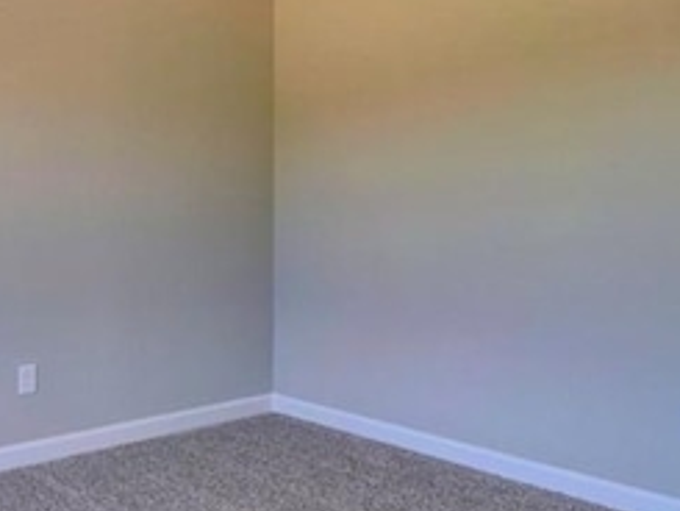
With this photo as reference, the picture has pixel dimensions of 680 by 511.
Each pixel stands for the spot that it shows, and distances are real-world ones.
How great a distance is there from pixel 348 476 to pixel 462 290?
0.90m

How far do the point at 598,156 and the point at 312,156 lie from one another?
132cm

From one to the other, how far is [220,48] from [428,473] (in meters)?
2.13

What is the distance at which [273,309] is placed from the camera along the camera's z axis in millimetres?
4237

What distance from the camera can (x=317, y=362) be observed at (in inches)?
161

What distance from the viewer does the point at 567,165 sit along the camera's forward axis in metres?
3.32

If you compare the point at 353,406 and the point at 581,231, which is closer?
the point at 581,231

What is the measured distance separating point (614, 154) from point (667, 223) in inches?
11.6

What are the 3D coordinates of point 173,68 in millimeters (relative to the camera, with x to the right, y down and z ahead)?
(-787, -884, 3700)

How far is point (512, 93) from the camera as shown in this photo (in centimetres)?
343

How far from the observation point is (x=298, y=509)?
117 inches

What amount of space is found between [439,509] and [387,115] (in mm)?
1679

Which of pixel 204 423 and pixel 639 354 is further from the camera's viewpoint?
pixel 204 423

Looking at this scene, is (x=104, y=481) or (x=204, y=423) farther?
(x=204, y=423)

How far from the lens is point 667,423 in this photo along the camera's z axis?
3.17 metres

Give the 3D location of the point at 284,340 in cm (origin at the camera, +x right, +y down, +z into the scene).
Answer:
(-31, 43, 422)

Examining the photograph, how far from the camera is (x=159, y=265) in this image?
3679 mm

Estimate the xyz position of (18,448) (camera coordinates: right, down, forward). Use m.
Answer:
(-1.30, 0.79, 3.12)

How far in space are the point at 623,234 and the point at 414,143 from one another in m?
0.92

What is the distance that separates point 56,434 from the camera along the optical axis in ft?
10.7

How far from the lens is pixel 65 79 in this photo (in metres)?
3.23
